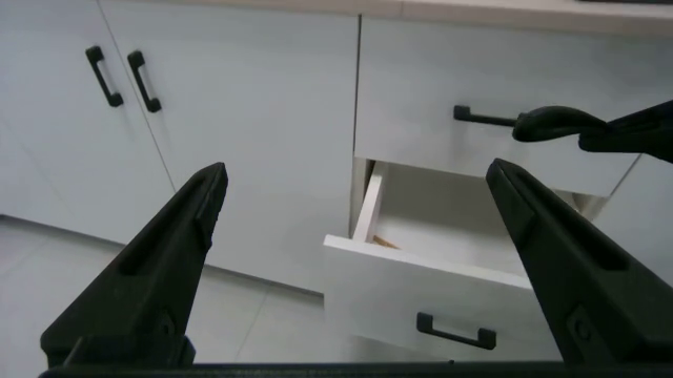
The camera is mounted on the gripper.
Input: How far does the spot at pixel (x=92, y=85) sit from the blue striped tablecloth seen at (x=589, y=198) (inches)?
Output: Not in view
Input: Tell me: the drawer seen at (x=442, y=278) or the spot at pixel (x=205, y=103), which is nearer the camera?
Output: drawer seen at (x=442, y=278)
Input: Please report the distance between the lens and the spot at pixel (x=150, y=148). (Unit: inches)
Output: 25.6
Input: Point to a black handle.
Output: (x=484, y=118)
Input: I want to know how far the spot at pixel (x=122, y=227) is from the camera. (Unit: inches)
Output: 33.7
